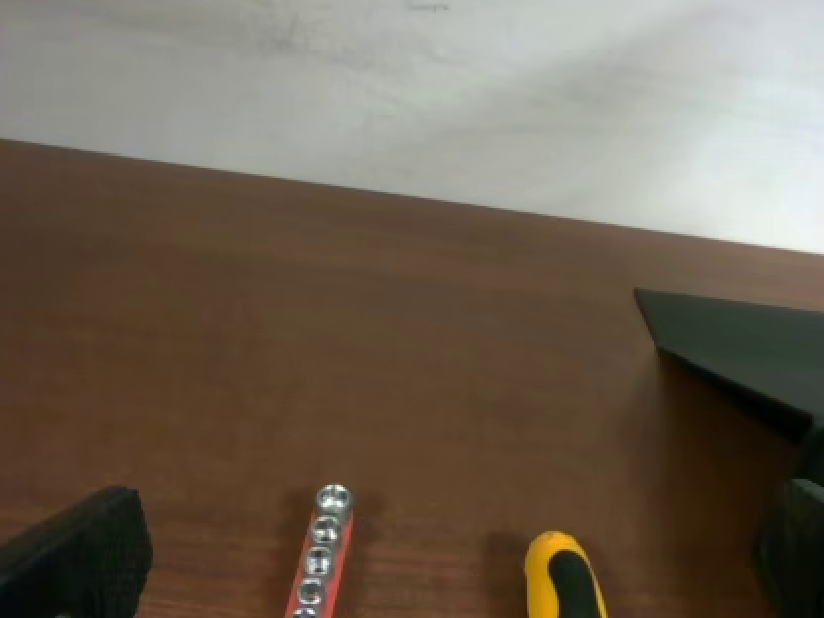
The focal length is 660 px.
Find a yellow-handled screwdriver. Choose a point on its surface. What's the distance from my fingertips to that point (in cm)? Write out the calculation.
Where the fingertips would meet: pixel (456, 518), depth ~ 9.5 cm
Yellow-handled screwdriver: pixel (566, 598), depth ~ 24.3 cm
Ahead = object depth - fingertip depth = 24.3 - 9.5 = 14.8 cm
Right of the fingertips ~ 3.9 cm
Down from the fingertips ~ 8.2 cm
Straight-line distance = sqrt(ahead**2 + right**2 + down**2) = sqrt(14.8**2 + 3.9**2 + 8.2**2) = 17.4 cm
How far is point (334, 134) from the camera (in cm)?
60.0
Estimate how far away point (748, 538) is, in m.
0.32
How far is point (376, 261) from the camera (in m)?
0.51
